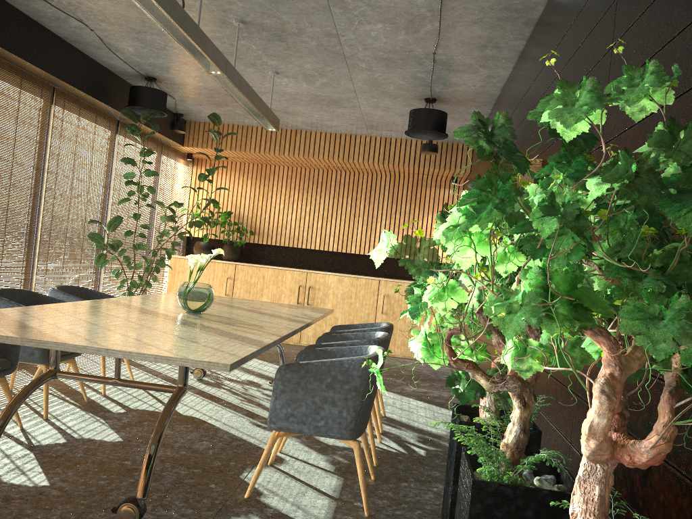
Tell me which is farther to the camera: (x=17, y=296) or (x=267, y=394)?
(x=267, y=394)

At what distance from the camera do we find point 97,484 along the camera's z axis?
3.55 meters

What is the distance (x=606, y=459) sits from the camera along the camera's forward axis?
1108mm

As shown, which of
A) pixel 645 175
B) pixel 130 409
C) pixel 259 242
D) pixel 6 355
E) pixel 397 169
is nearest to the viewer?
pixel 645 175

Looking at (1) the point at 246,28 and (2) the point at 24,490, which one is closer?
(2) the point at 24,490

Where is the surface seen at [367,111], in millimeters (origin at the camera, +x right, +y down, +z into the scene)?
(284, -1969, 7990)

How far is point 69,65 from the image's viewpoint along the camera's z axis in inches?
255

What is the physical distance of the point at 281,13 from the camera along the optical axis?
16.5 feet

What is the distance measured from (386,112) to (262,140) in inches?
99.8

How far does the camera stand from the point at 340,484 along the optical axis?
13.0ft

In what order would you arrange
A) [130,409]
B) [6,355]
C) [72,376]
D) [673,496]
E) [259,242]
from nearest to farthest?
[673,496] → [72,376] → [6,355] → [130,409] → [259,242]

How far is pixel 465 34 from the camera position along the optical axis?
16.7 feet

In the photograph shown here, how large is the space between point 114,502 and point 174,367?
3875 mm

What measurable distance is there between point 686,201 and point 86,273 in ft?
25.5

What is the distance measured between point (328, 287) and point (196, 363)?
23.5 ft

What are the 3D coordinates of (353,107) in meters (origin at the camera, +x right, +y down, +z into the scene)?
(0.09, -1.99, 7.86)

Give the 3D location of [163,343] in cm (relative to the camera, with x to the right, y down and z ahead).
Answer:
(-98, 45, 323)

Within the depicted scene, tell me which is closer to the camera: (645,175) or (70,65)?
(645,175)

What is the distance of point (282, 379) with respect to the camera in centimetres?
354

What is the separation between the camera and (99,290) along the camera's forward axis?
812 cm

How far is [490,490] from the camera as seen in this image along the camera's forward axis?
5.61 ft

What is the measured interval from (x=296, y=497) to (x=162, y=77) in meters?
5.59

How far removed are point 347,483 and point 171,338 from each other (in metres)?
1.56
